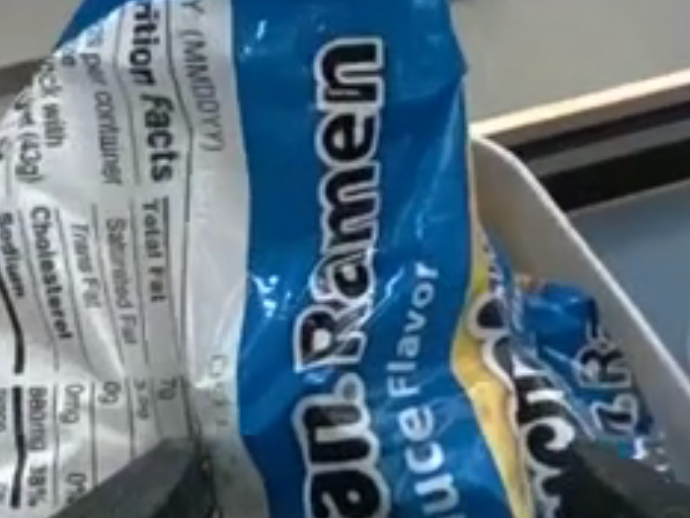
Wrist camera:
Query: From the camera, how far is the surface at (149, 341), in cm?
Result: 10.6
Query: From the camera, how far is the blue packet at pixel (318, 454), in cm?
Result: 10.0
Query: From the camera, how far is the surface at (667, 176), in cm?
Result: 27.6
